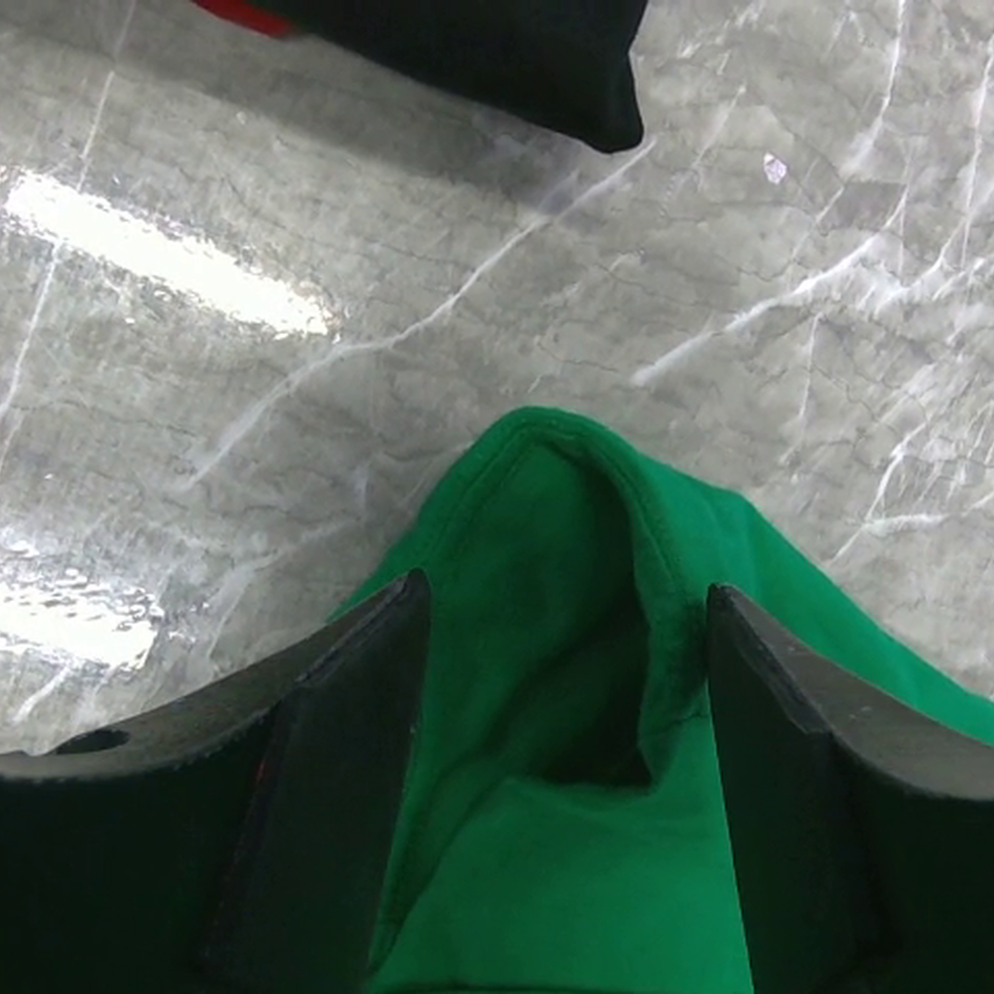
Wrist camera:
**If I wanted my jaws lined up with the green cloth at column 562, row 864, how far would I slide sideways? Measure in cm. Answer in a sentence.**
The arm's lateral step to align the jaws with the green cloth at column 562, row 864 is 0.3 cm left.

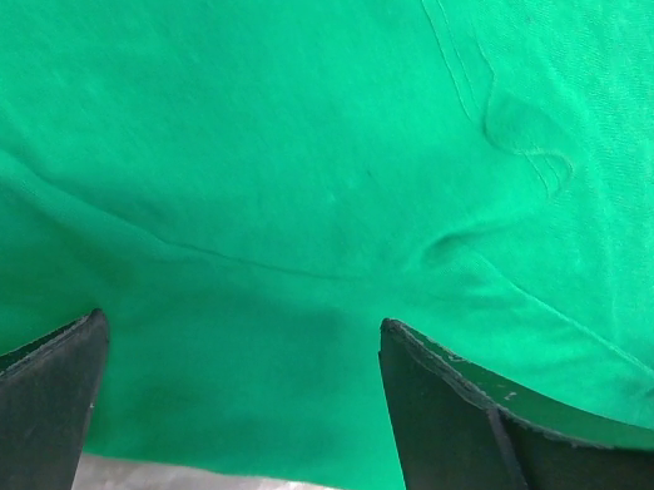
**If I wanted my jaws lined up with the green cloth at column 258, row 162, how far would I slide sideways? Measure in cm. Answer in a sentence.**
The arm's lateral step to align the jaws with the green cloth at column 258, row 162 is 0.4 cm right.

